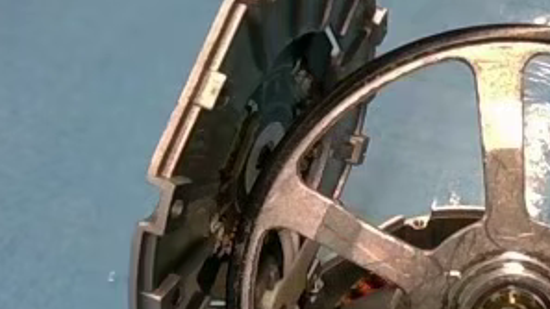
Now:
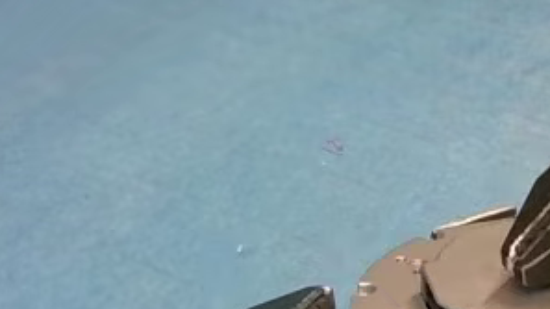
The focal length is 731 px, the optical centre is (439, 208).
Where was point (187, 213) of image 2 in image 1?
[45, 240]
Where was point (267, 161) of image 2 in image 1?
[132, 163]
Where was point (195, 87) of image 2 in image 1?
[35, 73]
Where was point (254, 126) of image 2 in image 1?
[112, 118]
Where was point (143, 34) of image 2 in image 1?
out of view
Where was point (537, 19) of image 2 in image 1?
out of view
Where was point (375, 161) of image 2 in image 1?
hidden
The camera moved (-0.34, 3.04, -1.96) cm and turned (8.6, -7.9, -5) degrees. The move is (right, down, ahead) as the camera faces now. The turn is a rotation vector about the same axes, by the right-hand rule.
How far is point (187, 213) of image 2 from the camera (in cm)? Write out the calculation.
Match in image 1: (45, 240)
Lens distortion: small
With the camera's turn undone = (45, 240) rotated by (-8.6, 7.9, 5) degrees = (157, 317)
Shift in y = 317 - 213 = 104 px
Pixels from centre = 317 - 208 = 109 px
Depth = (focal length * move down - pixels from centre * move ahead) / shift = (731 * 3.04 - 109 * (-1.96)) / 104 = (2222.24 - (-213.64)) / 104 = 2435.88 / 104 = 23.4 cm
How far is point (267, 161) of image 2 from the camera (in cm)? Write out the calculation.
Match in image 1: (132, 163)
Lens distortion: small
With the camera's turn undone = (132, 163) rotated by (-8.6, 7.9, 5) degrees = (245, 251)
Shift in y = 251 - 161 = 90 px
Pixels from centre = 251 - 208 = 43 px
Depth = (focal length * move down - pixels from centre * move ahead) / shift = (731 * 3.04 - 43 * (-1.96)) / 90 = (2222.24 - (-84.28)) / 90 = 2306.52 / 90 = 25.6 cm
